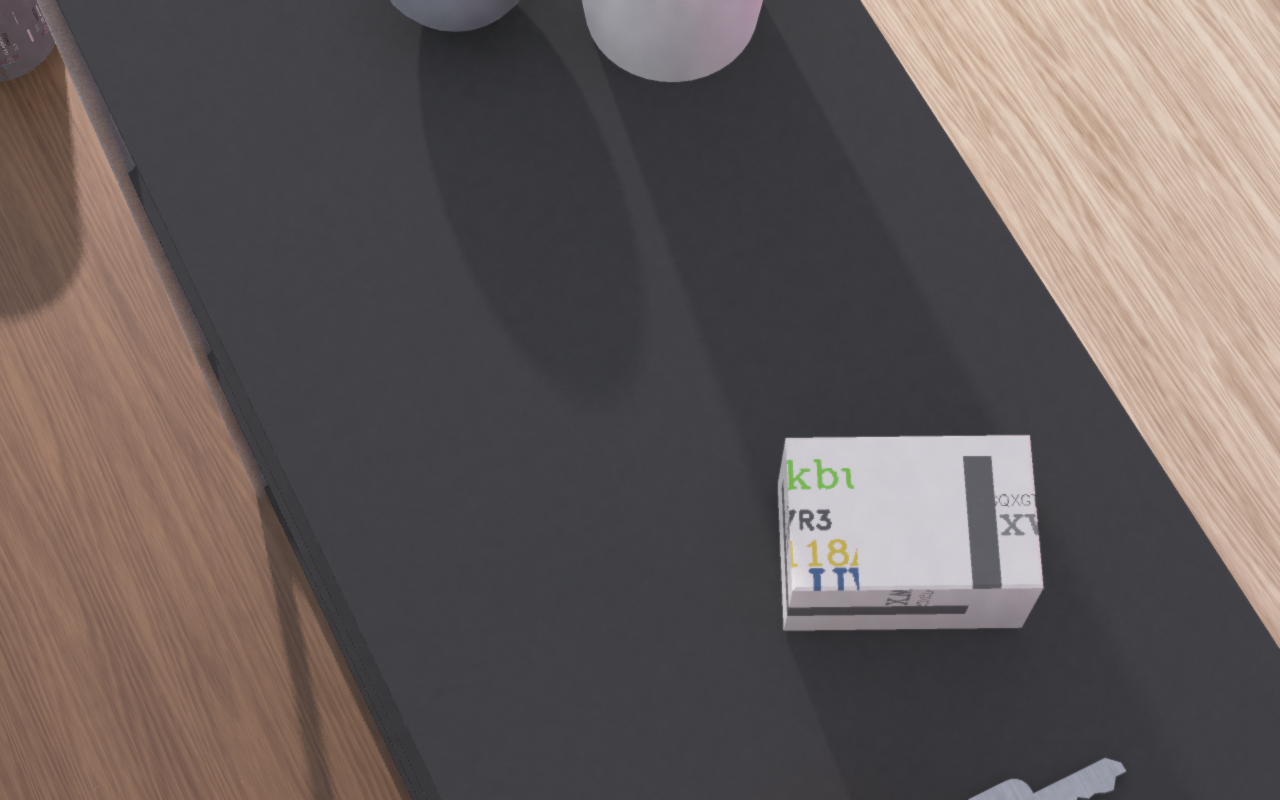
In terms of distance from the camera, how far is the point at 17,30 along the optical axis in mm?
1164

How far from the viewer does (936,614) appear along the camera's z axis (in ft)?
1.816

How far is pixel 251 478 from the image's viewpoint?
108.3 cm

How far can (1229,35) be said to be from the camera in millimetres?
1982

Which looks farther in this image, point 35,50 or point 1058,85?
point 1058,85

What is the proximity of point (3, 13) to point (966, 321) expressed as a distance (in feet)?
2.334

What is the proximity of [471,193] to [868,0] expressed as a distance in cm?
143.6

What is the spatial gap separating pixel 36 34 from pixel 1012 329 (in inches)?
29.18

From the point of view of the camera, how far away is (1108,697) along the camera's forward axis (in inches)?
22.00

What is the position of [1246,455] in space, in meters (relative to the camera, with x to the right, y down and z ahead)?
(0.500, 0.046, 1.824)

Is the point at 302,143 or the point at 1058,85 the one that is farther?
the point at 1058,85

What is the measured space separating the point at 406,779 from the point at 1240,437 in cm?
100.8

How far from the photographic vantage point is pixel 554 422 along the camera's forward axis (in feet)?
1.928

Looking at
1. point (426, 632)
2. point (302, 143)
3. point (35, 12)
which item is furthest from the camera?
point (35, 12)

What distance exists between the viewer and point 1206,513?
1804mm

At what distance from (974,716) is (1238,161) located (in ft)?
4.828

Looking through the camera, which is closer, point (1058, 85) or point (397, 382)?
point (397, 382)

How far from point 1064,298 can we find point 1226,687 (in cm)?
134.6

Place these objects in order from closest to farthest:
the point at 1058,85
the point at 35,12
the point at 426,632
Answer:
the point at 426,632 < the point at 35,12 < the point at 1058,85

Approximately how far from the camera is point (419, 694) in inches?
21.99

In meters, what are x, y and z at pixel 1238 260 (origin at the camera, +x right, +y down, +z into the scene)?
(0.513, -0.119, 1.894)

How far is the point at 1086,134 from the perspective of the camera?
194.1cm

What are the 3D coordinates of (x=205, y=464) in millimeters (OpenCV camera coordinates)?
(-219, 33, 1115)
